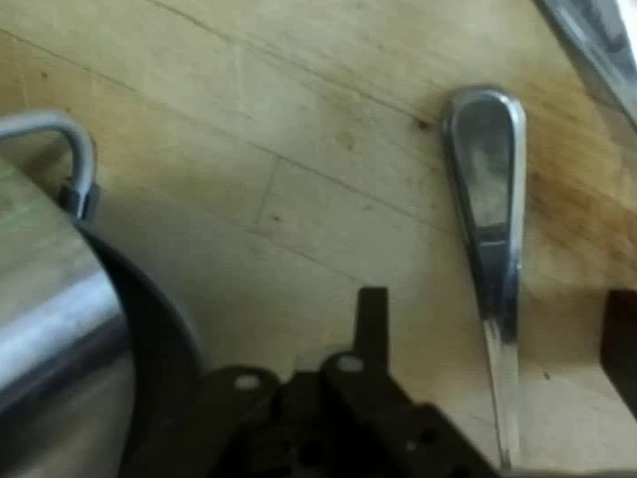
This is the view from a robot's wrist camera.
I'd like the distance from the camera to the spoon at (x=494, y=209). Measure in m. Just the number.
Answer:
0.160
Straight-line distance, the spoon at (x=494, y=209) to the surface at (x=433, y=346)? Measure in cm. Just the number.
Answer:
4.3
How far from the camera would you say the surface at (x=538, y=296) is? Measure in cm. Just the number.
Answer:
16.5
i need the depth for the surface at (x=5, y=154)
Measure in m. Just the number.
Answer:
0.197
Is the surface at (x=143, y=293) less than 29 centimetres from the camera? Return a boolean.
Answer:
True
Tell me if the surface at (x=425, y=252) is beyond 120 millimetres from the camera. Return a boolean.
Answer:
True
